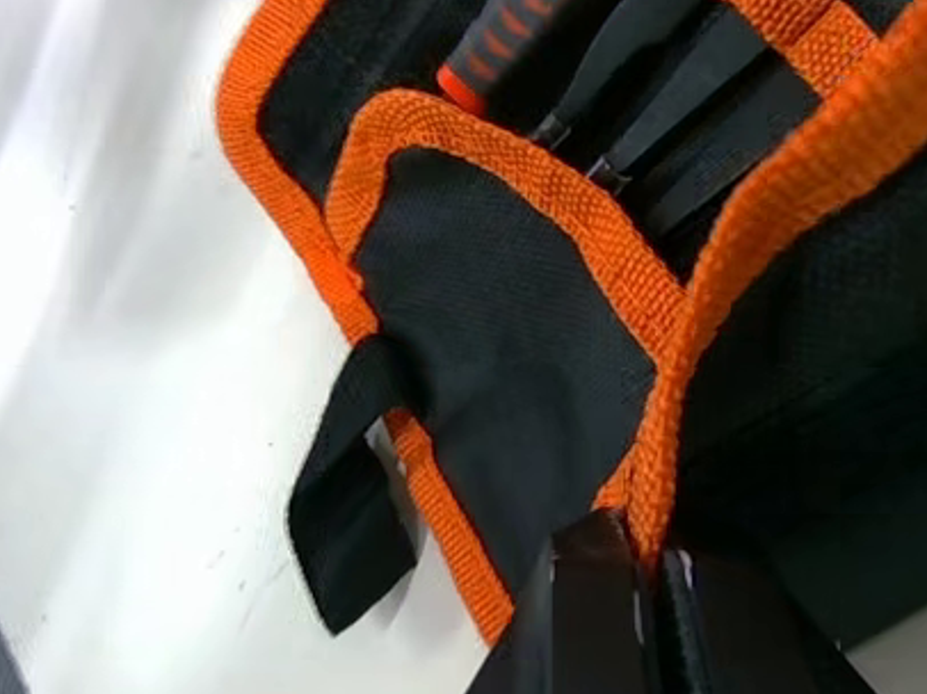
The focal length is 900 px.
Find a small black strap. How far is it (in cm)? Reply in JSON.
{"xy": [348, 535], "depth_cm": 16.8}
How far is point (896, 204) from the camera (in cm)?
8.7
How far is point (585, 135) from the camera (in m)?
0.135
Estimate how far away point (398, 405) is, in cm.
16.0
